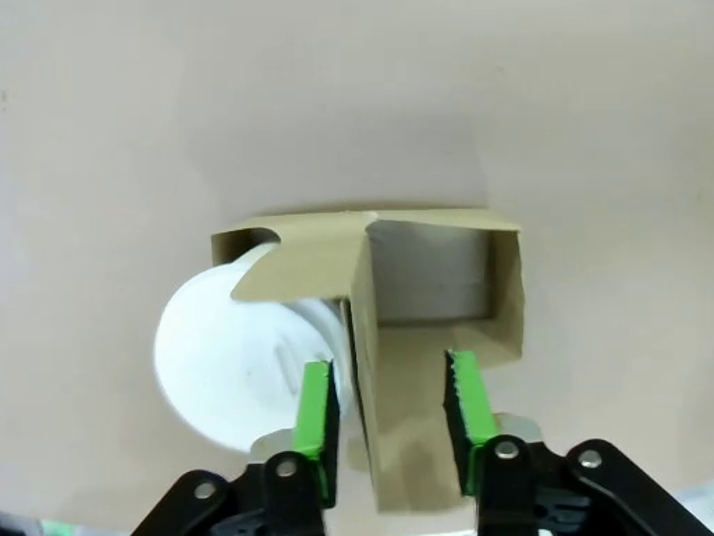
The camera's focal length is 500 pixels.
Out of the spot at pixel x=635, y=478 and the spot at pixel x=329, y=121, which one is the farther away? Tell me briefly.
The more distant is the spot at pixel x=329, y=121.
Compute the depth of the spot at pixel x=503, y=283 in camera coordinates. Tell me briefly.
Its depth is about 0.357 meters.
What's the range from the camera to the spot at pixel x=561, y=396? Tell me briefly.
Approximately 0.383 meters.
